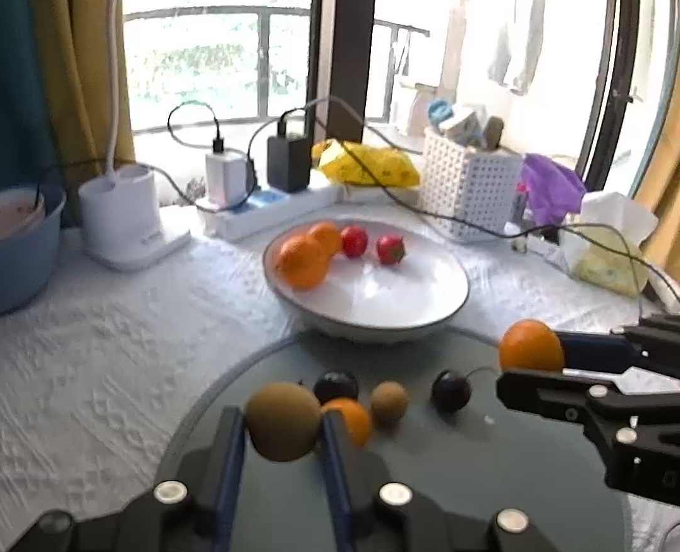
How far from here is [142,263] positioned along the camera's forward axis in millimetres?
336

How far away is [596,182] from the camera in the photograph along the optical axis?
3.045ft

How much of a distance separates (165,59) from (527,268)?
179.5 cm

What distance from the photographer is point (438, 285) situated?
0.349 meters

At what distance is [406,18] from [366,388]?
235.4 cm

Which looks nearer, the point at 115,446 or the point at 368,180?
the point at 115,446

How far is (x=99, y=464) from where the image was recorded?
0.172m

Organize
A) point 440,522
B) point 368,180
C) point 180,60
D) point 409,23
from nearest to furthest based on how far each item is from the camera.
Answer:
point 440,522, point 368,180, point 180,60, point 409,23

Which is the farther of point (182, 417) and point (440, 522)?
point (182, 417)

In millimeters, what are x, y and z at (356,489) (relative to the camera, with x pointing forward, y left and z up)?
(77, -5, -47)

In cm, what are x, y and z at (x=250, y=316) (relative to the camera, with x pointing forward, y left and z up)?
(30.2, 7.1, -3.2)

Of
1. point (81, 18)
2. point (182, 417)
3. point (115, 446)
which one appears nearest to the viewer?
point (115, 446)

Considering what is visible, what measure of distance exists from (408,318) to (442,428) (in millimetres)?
102

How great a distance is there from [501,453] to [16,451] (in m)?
0.313

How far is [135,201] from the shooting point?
35.2 cm

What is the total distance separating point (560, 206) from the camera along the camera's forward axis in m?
0.503

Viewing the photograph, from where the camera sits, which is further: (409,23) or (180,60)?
(409,23)

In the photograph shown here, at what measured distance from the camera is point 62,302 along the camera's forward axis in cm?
27.7

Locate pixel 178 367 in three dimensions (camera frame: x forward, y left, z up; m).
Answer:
(0.246, 0.111, -0.063)

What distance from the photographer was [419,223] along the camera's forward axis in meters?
0.487

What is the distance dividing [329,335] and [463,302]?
0.108 m

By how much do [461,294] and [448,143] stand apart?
196mm

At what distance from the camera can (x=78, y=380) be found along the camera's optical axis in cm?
21.7
